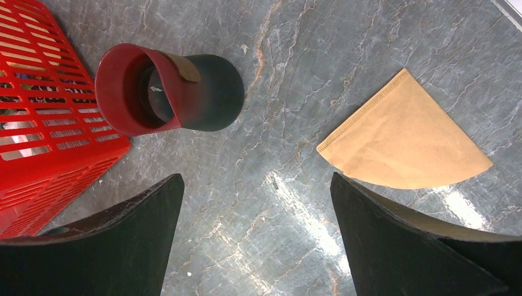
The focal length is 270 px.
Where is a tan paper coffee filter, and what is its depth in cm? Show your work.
Location: (399, 147)
Edge pixels: (360, 108), (432, 187)
Size in the image = √((432 - 360)² + (187 - 108)²) = 107 px
True size ≈ 10.4 cm
Distance from the camera = focal length · true size / size in the image = 270 · 10.4 / 107 = 26.2 cm
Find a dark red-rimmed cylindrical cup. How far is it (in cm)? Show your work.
Location: (147, 109)
Edge pixels: (95, 85), (242, 105)
Size in the image = √((242 - 95)² + (105 - 85)²) = 148 px
True size ≈ 14.5 cm
Distance from the camera = focal length · true size / size in the image = 270 · 14.5 / 148 = 26.5 cm
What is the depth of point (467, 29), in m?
0.23
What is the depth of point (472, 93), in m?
0.24
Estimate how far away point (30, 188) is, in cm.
26.6
